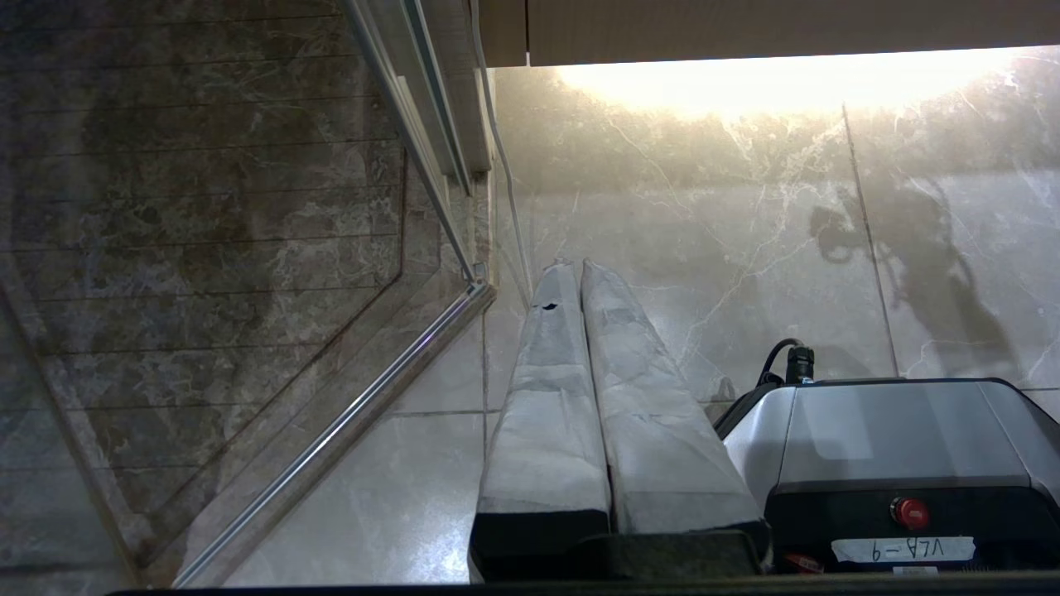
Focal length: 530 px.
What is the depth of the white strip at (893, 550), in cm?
43.7
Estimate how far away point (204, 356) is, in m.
0.69
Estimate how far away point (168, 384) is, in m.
0.68
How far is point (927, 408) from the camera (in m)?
0.47
